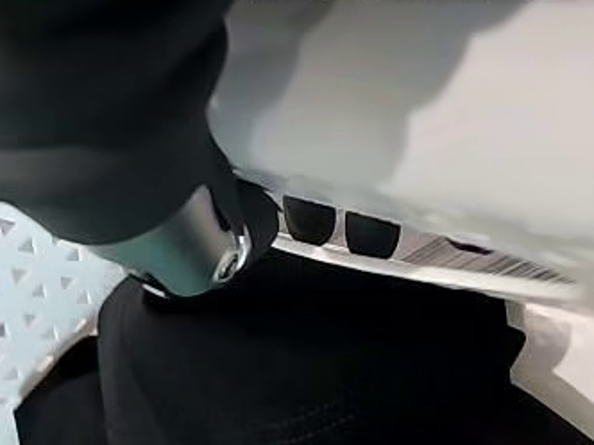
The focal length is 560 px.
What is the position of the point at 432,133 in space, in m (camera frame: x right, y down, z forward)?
(0.018, -0.012, 0.073)

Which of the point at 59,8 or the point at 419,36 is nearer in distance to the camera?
the point at 59,8

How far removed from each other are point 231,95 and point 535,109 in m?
0.042

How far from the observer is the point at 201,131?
8.1cm

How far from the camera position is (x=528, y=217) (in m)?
0.071

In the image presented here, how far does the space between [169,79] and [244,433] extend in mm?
116

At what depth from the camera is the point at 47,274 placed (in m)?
0.231

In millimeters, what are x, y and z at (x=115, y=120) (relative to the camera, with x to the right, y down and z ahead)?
(-21, -12, 68)

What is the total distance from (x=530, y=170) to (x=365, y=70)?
25mm

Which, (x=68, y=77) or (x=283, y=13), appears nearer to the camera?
(x=68, y=77)

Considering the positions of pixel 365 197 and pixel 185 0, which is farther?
pixel 365 197

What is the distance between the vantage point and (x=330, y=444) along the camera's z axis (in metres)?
0.158

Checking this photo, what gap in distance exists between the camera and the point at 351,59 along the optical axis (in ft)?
0.250

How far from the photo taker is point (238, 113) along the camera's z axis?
0.275 feet

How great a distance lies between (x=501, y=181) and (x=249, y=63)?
39 mm

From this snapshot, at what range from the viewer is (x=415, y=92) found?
0.237 feet

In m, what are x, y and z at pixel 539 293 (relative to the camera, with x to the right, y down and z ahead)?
(0.046, 0.014, 0.104)

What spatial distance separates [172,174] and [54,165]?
0.052 ft

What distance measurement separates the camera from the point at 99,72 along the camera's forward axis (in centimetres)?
6.2

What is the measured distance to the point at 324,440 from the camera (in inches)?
6.21

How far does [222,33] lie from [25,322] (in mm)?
191
